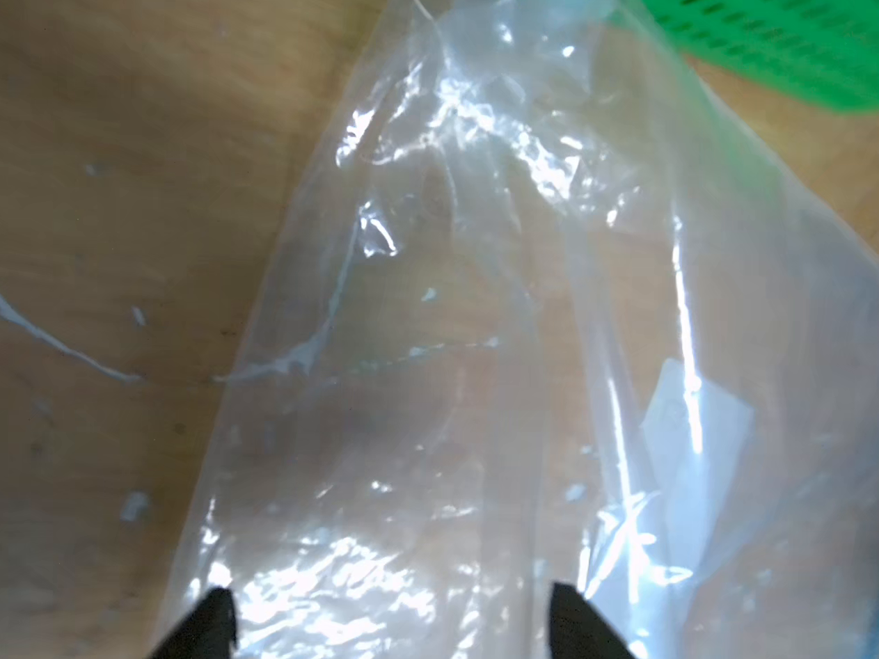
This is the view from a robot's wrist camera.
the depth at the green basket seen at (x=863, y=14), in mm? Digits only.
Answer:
122
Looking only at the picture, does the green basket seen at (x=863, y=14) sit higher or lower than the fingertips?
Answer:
higher
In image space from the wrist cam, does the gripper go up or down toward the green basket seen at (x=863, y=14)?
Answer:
up
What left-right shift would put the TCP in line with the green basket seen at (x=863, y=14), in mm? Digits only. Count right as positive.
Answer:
+126
